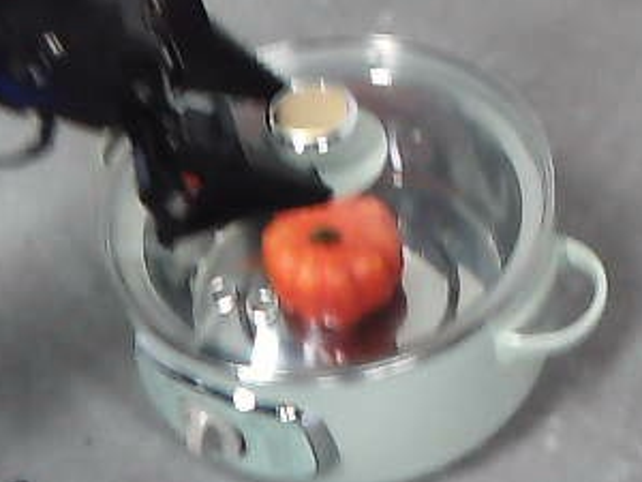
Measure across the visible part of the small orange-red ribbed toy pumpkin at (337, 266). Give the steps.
Physical size ≈ 7.5 cm
Edges: (269, 284), (400, 251)
Size in pixels = √((400 − 269)² + (284 − 251)²) = 135 px
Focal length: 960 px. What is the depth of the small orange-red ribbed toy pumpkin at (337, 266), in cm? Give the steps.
Distance from the camera = focal length × physical size ÷ size in pixels = 960 × 7.5 ÷ 135 = 53.3 cm
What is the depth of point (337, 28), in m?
0.792
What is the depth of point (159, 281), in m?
0.522
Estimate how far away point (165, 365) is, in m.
0.478
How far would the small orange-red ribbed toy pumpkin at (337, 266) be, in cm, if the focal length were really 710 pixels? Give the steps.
Distance from the camera = focal length × physical size ÷ size in pixels = 710 × 7.5 ÷ 135 = 39.4 cm
